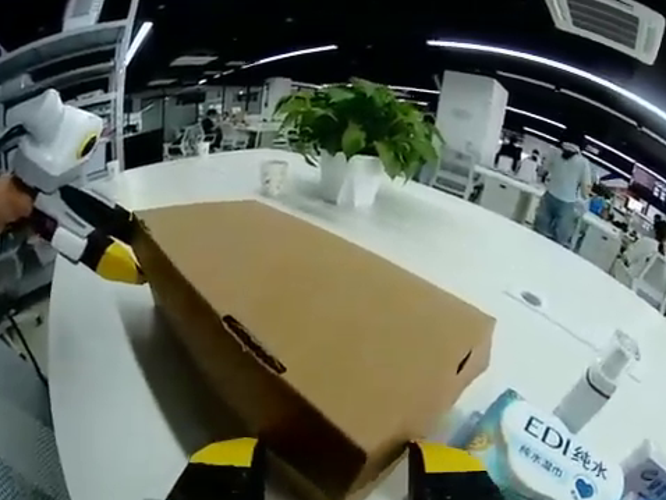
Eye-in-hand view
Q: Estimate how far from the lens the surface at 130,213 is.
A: Its depth is about 25.5 cm.
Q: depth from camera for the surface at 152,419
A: Maybe 16.5 cm.
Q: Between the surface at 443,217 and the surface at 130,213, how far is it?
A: The distance is about 69.4 cm.
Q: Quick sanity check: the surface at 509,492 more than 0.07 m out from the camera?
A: Yes.
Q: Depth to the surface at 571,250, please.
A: Roughly 223.1 cm from the viewpoint.
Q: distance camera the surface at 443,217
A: It's about 73.6 cm away.
